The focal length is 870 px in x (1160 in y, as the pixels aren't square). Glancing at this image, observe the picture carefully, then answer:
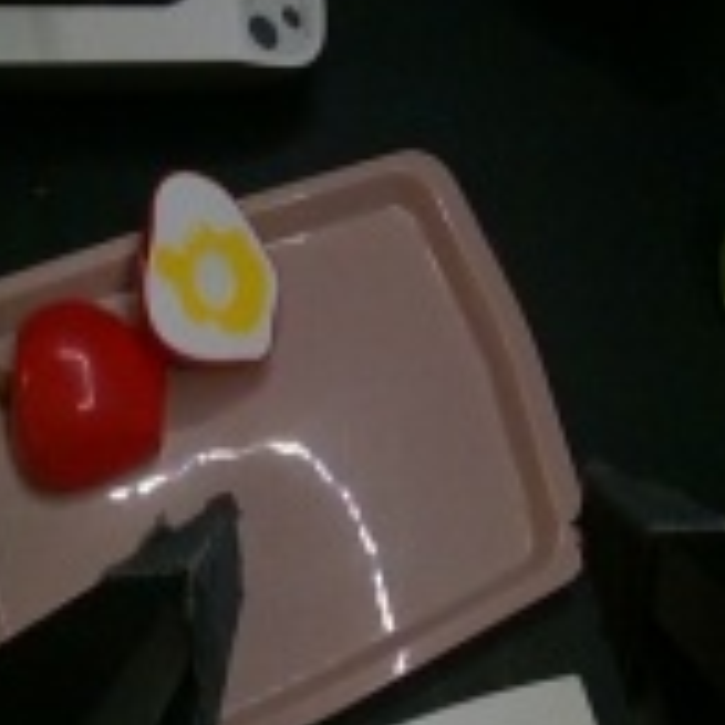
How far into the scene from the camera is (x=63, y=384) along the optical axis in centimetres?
32.6

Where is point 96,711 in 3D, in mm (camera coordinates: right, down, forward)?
(-21, 21, 68)

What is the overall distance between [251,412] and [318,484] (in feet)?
0.120

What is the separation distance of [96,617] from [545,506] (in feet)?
0.978

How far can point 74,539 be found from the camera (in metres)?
0.338

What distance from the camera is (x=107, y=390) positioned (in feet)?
1.086

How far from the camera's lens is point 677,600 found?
0.081 metres

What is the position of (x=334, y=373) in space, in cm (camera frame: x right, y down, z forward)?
(-1.2, 0.4, 38.2)

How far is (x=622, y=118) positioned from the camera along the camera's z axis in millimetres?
468

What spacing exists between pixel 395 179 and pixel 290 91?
0.228 feet

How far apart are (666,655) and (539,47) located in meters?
0.426

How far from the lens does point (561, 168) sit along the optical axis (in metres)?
0.448

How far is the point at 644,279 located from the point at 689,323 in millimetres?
27

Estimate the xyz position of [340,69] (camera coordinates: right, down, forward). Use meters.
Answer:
(-0.011, -0.112, 0.452)

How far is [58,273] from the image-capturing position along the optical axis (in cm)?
36.5

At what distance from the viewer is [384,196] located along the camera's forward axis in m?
0.414

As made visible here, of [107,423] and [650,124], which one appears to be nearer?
[107,423]

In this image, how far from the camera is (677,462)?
392 mm

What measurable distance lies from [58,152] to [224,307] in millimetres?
111
